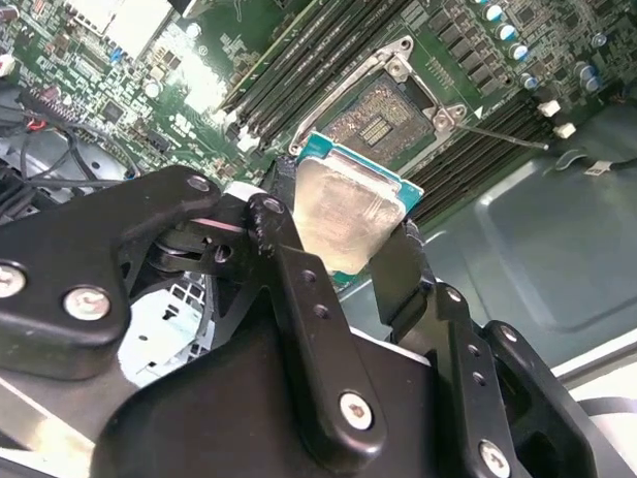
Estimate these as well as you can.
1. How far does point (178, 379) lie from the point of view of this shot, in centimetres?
Around 6.1 centimetres.
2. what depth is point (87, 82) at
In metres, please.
Approximately 0.253 metres.
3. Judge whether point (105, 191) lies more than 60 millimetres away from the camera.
yes
